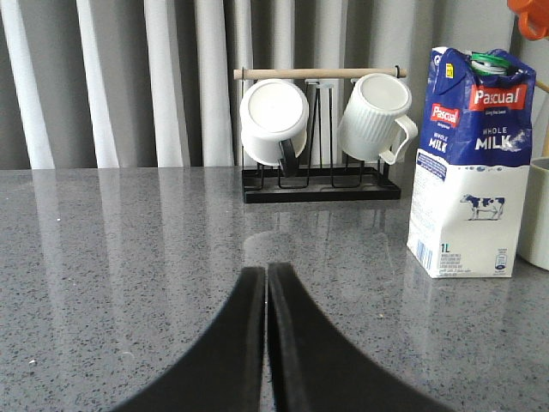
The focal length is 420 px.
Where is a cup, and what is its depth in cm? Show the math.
Position in the image: (374, 118)
Edges: (366, 160), (397, 79)
Apparent size = √((397 − 366)² + (160 − 79)²) = 87 px
True size ≈ 11.5 cm
Distance = focal length × true size ÷ apparent size = 420 × 11.5 ÷ 87 = 55.5 cm
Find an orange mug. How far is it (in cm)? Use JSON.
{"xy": [536, 19], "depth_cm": 57.6}
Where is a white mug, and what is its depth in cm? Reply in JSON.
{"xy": [534, 227], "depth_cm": 39.4}
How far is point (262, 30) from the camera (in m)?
0.728
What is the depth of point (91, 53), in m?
0.697
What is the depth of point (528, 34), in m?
0.585
